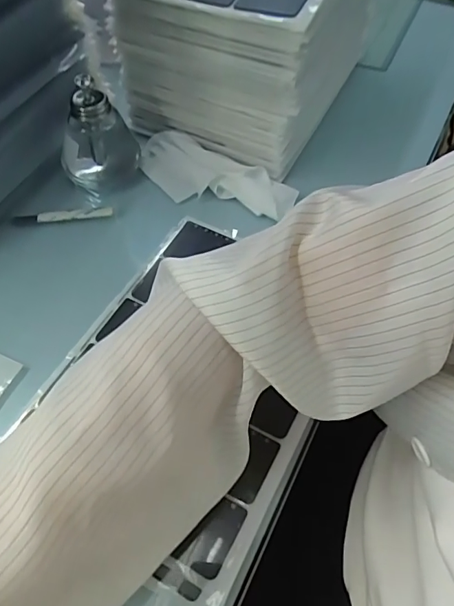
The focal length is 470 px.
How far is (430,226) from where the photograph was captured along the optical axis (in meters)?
0.211

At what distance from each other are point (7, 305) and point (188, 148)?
0.255m

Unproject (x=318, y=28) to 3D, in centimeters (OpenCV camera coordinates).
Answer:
(7.4, -22.4, 40.3)

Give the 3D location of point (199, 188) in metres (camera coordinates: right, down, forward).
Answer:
(-0.030, -0.118, 0.496)

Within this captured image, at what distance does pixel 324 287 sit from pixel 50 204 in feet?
1.153

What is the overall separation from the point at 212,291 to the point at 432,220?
0.339 ft

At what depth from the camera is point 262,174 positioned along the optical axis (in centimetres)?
49.7

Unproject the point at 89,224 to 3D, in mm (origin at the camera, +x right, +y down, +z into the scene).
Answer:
(-140, -79, 474)

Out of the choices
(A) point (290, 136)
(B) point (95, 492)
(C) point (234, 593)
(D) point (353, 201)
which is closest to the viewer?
(B) point (95, 492)

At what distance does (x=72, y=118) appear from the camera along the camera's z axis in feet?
1.504

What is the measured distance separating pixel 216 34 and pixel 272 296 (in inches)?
12.03

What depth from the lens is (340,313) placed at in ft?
0.774

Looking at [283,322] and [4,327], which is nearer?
[283,322]

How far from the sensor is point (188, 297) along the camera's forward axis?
0.245 meters

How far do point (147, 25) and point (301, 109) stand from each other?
0.167 meters

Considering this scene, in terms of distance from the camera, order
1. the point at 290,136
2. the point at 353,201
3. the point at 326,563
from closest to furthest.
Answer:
1. the point at 353,201
2. the point at 326,563
3. the point at 290,136

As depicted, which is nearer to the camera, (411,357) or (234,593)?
(411,357)

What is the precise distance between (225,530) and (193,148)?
381mm

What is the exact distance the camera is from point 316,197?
0.244 m

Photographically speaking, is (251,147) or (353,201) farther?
(251,147)

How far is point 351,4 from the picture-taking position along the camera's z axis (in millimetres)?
482

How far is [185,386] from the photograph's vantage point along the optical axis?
236mm

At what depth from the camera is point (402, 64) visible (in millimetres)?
650
